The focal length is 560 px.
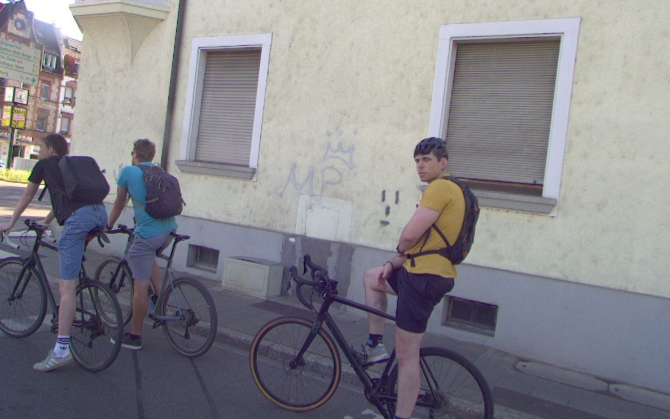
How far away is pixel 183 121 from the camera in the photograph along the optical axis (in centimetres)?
874

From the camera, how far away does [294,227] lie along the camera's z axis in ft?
25.4

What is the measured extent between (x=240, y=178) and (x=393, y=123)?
2410mm

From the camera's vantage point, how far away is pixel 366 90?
24.0ft

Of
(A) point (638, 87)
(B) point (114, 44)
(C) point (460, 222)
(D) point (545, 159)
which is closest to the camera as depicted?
(C) point (460, 222)

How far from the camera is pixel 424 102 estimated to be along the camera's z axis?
6.97 metres

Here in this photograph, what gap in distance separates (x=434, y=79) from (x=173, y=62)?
4.33 m

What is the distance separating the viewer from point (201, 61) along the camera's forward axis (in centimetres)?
867

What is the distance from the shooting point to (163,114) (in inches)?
353

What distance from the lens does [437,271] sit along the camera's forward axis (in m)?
3.51

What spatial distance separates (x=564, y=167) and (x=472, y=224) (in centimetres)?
321

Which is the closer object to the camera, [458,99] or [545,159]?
[545,159]

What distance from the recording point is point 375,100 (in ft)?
23.8

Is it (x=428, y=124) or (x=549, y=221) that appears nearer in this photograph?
(x=549, y=221)

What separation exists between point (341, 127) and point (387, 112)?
0.67m

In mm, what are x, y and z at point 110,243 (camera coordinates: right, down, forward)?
(-1820, 268, 4382)

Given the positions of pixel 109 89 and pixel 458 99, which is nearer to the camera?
pixel 458 99

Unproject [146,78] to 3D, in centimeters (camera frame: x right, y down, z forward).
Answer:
(-319, -214, 915)

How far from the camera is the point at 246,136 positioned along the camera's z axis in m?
8.37

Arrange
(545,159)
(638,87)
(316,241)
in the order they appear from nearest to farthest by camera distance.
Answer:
(638,87) → (545,159) → (316,241)

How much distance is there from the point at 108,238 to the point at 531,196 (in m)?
4.55

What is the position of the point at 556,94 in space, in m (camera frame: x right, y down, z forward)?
(2.43, -1.22, 6.34)

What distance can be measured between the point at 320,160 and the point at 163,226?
3064mm
